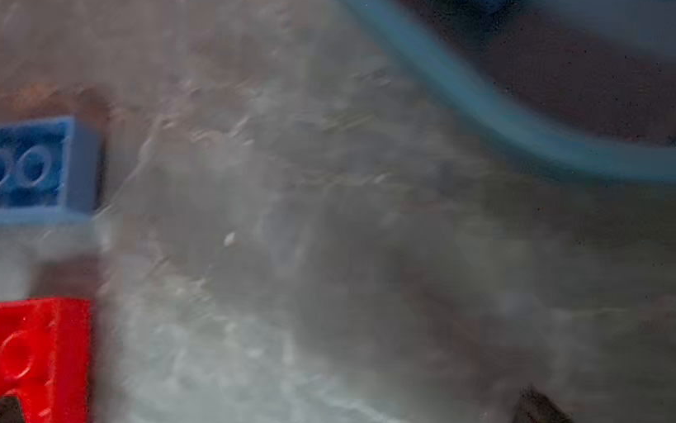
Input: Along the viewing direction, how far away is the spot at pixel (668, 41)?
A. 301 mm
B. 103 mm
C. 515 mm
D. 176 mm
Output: D. 176 mm
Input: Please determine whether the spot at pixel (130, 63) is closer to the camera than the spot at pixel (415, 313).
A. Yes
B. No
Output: B. No
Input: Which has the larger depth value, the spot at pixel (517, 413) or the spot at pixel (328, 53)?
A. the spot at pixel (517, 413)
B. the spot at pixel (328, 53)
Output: B. the spot at pixel (328, 53)
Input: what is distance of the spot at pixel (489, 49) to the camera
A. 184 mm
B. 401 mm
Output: A. 184 mm
